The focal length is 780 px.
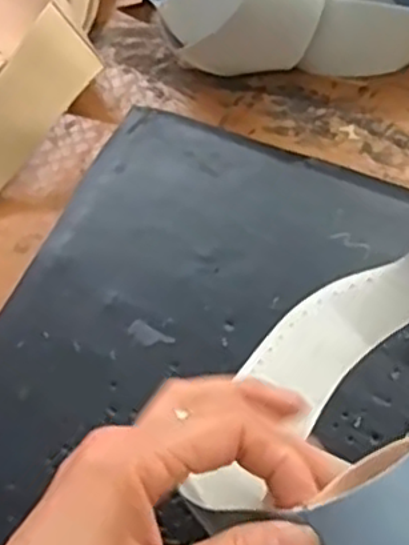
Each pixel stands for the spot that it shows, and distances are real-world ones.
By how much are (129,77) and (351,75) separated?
0.489ft

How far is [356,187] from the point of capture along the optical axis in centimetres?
44.9

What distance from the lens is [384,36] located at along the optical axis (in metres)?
0.488

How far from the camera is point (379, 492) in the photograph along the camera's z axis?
26.1 cm

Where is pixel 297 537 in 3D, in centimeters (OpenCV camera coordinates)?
(3.2, 9.0, 26.4)

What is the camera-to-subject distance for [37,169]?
0.514 m

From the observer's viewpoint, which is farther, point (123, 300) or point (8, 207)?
point (8, 207)

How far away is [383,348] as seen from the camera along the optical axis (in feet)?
1.328

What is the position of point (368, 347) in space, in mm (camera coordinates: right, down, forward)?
(86, 39, 402)

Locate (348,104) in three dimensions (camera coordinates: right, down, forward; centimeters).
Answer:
(9.5, -11.0, 50.5)

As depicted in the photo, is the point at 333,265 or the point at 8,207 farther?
the point at 8,207

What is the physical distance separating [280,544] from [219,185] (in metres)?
0.249

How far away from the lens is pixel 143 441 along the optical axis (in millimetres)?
261

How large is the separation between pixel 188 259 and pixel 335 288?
88 millimetres

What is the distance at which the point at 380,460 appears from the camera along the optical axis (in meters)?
0.272

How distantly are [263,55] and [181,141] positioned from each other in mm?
74

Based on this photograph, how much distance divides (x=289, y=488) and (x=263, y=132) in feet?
0.938

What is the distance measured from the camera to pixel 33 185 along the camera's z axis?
20.05 inches

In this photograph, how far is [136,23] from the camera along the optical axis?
559 millimetres

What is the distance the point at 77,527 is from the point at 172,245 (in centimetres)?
23.1
